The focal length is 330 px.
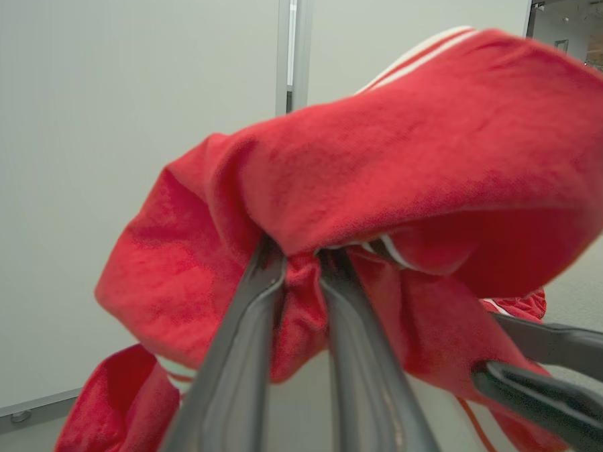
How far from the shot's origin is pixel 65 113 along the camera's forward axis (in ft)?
1.949

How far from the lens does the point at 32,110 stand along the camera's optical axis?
56.7 centimetres

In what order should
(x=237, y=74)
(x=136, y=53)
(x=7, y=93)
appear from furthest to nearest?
(x=237, y=74)
(x=136, y=53)
(x=7, y=93)

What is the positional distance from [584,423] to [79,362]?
0.893 meters

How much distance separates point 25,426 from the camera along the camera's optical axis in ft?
2.231

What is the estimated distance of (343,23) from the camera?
0.738 m

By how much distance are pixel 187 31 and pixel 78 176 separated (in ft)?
1.217

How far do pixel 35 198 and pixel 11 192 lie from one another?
0.039 meters

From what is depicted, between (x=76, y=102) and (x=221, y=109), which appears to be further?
(x=221, y=109)

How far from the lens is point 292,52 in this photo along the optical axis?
2.616ft

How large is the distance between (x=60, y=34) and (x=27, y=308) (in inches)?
21.08

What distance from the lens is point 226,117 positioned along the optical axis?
75.8 cm

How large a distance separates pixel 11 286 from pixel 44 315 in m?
0.088

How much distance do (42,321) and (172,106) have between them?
21.03 inches

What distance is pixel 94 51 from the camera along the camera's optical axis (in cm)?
59.5

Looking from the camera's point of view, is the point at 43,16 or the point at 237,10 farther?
the point at 237,10

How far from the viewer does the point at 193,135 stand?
28.68 inches

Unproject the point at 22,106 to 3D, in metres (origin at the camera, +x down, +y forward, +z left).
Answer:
(-0.216, 0.557, 0.501)

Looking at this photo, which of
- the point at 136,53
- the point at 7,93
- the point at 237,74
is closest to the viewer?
the point at 7,93

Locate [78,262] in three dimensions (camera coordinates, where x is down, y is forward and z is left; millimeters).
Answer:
(77, 664, 472)

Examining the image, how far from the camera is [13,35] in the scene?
527mm

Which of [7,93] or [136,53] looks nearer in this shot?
[7,93]

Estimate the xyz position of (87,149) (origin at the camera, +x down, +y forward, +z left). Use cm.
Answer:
(-15.1, 62.8, 42.3)
